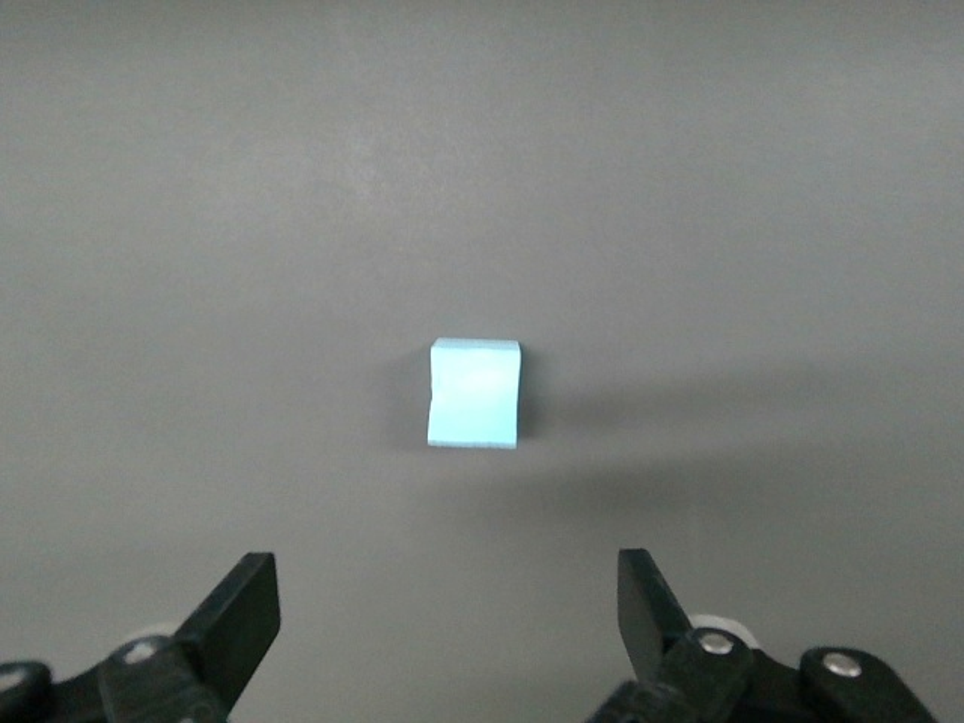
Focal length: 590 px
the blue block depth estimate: 364 millimeters.
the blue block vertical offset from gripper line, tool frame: Up: 16 millimeters.
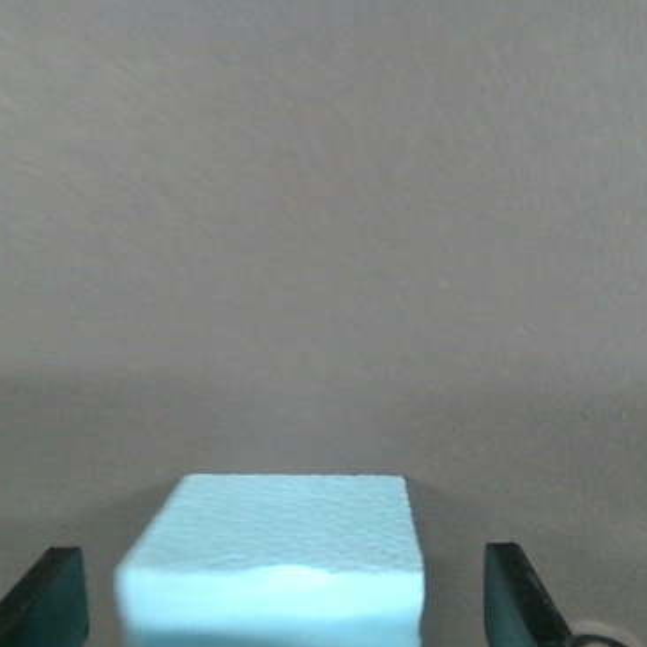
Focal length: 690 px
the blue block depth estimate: 132 millimeters.
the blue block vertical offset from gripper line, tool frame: Up: 15 millimeters.
